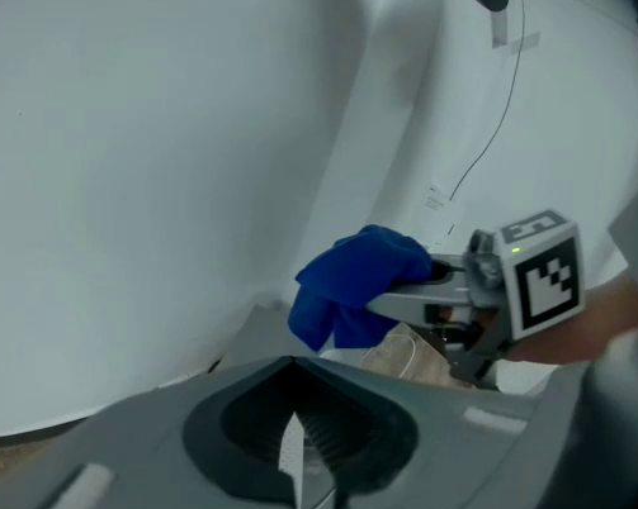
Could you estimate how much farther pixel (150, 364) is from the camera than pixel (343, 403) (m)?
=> 0.213 m behind.
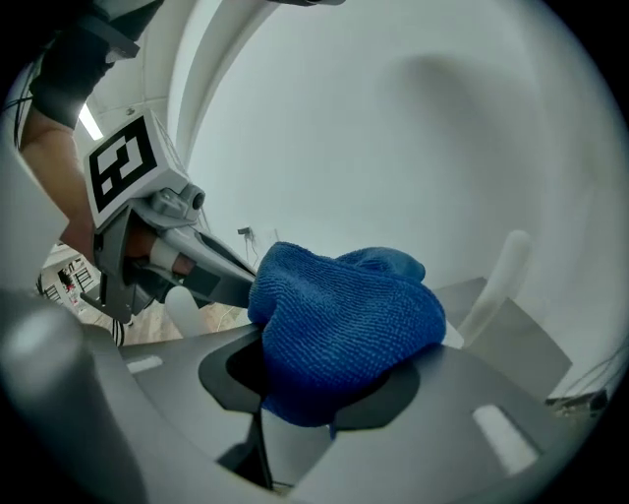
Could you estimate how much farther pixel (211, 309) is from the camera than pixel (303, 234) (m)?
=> 0.274 m behind.
